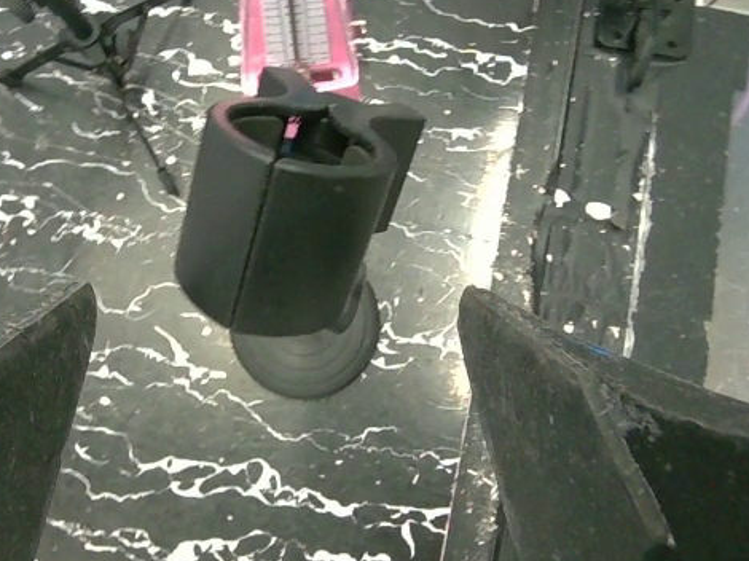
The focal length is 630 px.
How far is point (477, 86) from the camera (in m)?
0.49
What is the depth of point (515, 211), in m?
0.47
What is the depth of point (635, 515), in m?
0.07
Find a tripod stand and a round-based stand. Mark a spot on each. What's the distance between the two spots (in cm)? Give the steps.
Tripod stand: at (88, 45), depth ≈ 42.3 cm
Round-based stand: at (317, 364), depth ≈ 45.3 cm
Offset in the image plane ≈ 27.3 cm
Depth offset = 45.3 - 42.3 = 3.0 cm
Distance = √(offset in the image plane² + depth offset²) = √(27.3² + 3.0²) = 27.5 cm
